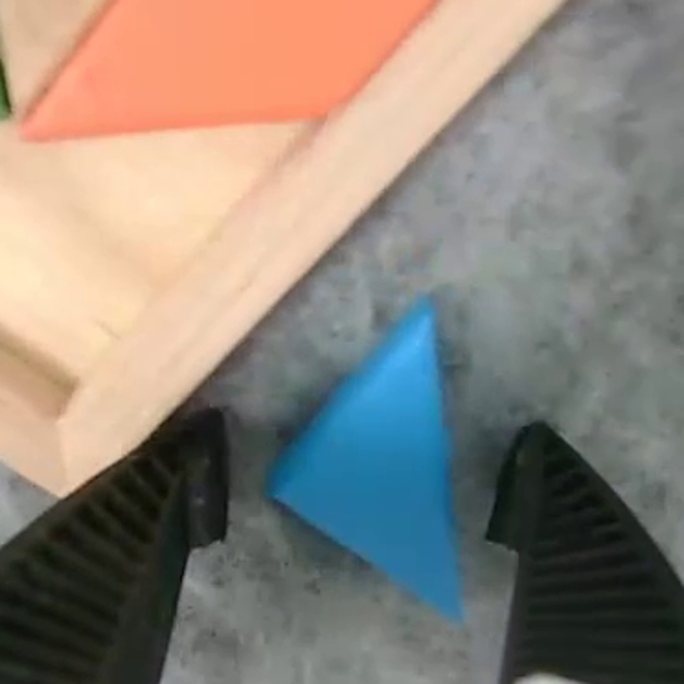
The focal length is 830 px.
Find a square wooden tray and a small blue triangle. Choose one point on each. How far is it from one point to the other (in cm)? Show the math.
Square wooden tray: at (41, 295), depth ≈ 10.4 cm
Small blue triangle: at (364, 473), depth ≈ 11.0 cm
Offset in the image plane ≈ 4.7 cm
Depth offset = 11.0 - 10.4 = 0.6 cm
Straight-line distance = sqrt(offset in the image plane^2 + depth offset^2) = sqrt(4.7^2 + 0.6^2) = 4.7 cm
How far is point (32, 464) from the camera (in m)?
0.11
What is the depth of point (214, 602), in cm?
12.7
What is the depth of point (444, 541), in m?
0.11
